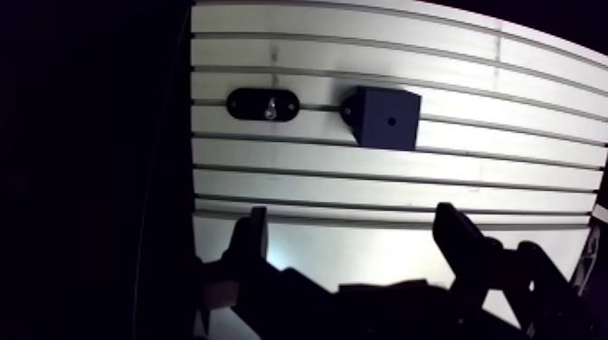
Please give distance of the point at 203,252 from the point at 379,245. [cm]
Approximately 29.5 cm.

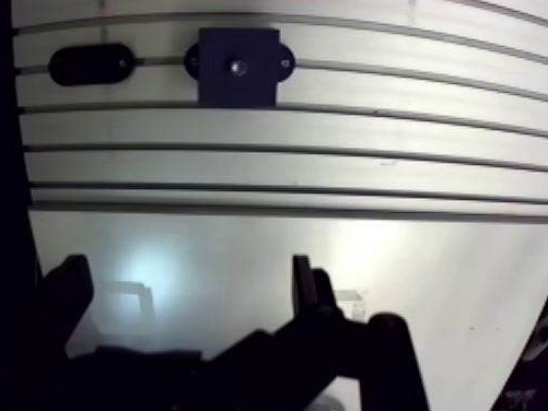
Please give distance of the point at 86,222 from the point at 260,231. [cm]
Approximately 22.2 cm.

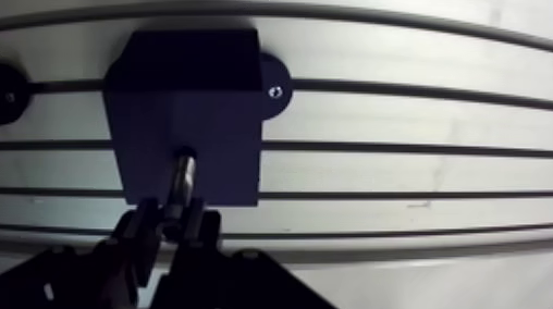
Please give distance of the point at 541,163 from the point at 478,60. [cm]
Approximately 14.3 cm.

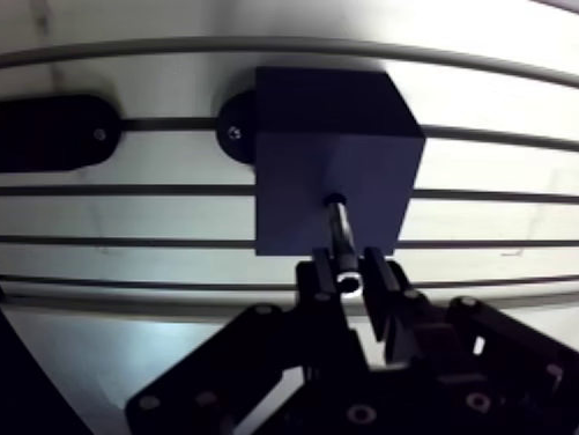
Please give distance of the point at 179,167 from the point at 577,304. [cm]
Approximately 41.6 cm.

